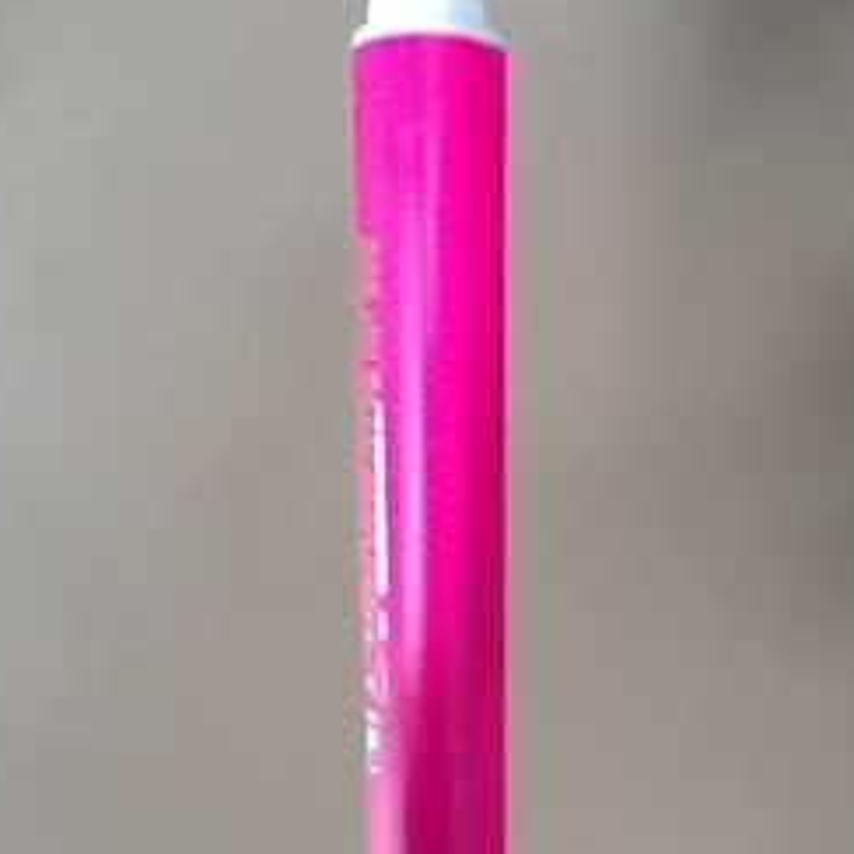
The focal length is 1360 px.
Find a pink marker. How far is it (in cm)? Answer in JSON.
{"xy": [428, 57], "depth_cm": 11.1}
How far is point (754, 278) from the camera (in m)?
0.222
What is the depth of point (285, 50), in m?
0.224
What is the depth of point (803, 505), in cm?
24.4
